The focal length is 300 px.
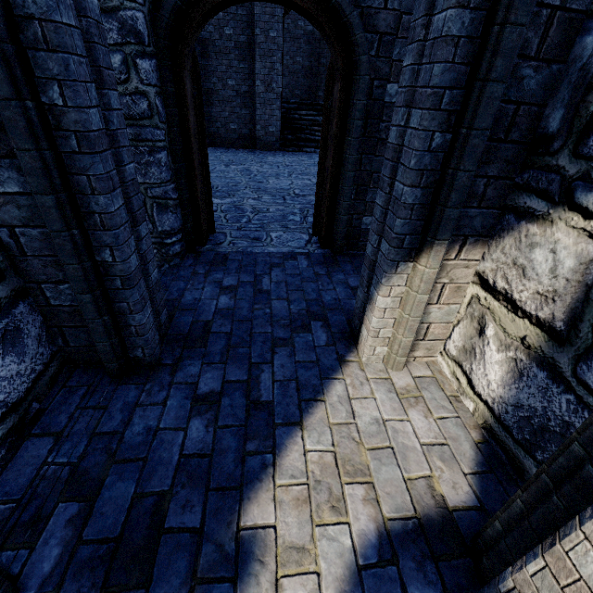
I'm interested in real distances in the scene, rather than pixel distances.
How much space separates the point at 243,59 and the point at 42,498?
14.0 metres

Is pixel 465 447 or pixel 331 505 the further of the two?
pixel 465 447

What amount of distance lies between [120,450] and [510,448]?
234 cm

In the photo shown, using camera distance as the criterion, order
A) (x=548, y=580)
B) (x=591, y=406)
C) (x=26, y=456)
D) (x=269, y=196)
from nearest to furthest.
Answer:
(x=548, y=580), (x=591, y=406), (x=26, y=456), (x=269, y=196)

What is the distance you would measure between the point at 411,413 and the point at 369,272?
1104 millimetres

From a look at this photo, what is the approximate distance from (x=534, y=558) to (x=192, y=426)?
5.69ft

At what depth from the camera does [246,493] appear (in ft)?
5.30

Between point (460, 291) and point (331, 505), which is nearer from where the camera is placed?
point (331, 505)

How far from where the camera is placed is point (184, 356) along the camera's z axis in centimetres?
244

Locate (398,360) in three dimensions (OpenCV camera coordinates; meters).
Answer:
(0.81, 0.51, 2.36)

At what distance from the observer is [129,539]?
142 centimetres

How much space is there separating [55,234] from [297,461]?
1863 mm

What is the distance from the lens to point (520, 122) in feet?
5.21

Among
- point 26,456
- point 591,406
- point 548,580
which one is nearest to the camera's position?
point 548,580

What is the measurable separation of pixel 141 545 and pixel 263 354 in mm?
1379

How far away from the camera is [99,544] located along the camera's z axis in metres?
1.40

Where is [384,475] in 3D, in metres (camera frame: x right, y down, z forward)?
(0.52, 1.05, 1.74)

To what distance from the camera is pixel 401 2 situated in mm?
2938

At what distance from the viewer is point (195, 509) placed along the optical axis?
5.05ft

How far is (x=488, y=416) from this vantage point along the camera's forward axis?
1960mm

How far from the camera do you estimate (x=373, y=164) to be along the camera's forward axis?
147 inches

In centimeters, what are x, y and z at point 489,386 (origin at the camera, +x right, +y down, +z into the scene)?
(127, 59, 195)

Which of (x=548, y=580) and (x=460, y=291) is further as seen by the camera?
(x=460, y=291)
